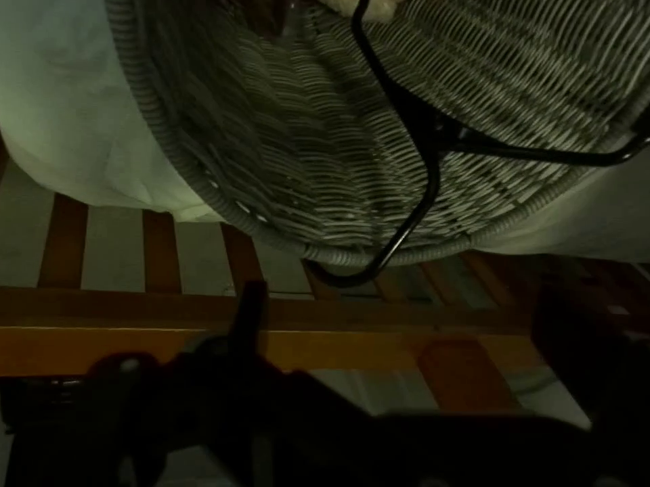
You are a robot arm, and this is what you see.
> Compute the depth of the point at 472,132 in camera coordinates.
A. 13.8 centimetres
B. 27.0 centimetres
B. 27.0 centimetres
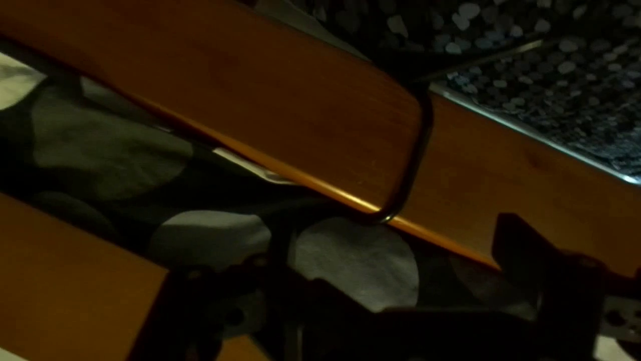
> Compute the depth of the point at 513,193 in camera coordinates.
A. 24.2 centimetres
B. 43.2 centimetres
A. 24.2 centimetres
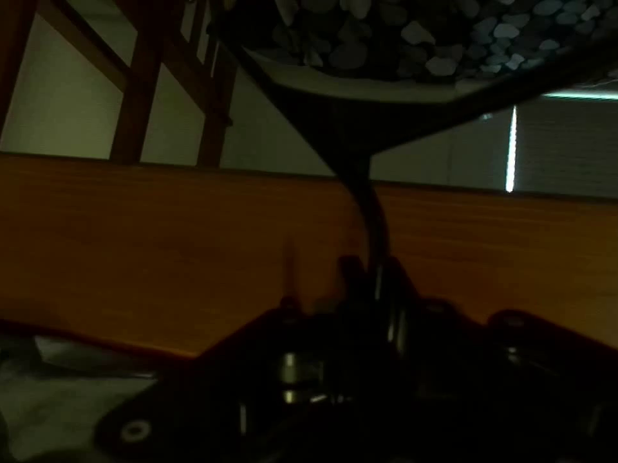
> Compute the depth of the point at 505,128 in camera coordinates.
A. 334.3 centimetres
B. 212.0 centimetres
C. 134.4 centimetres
C. 134.4 centimetres
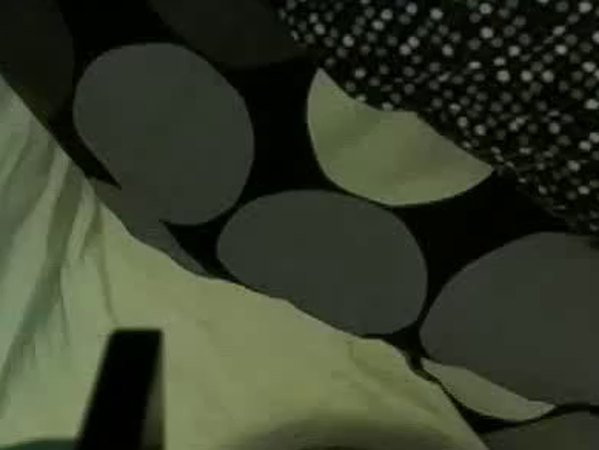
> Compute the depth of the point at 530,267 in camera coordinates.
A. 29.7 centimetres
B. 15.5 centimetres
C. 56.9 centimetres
C. 56.9 centimetres
